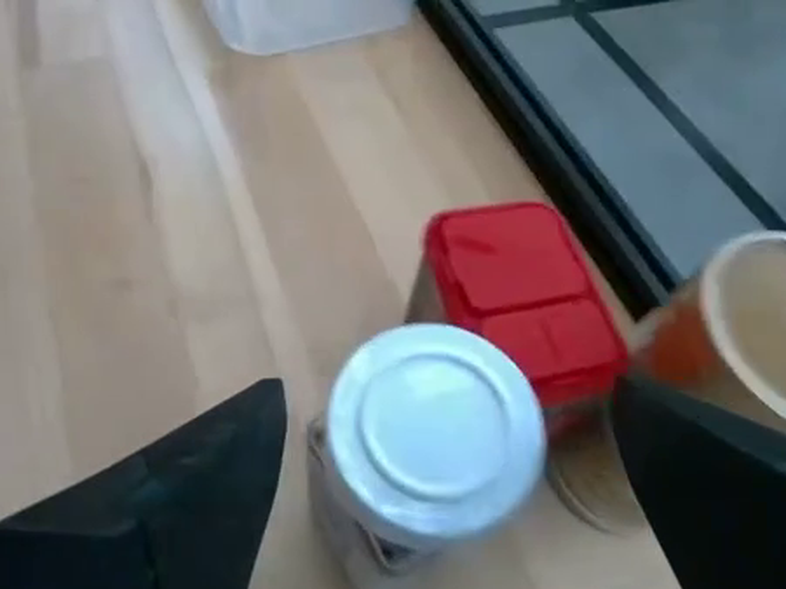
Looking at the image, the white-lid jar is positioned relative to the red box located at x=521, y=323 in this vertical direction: down.
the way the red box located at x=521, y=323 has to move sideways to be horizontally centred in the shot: left.
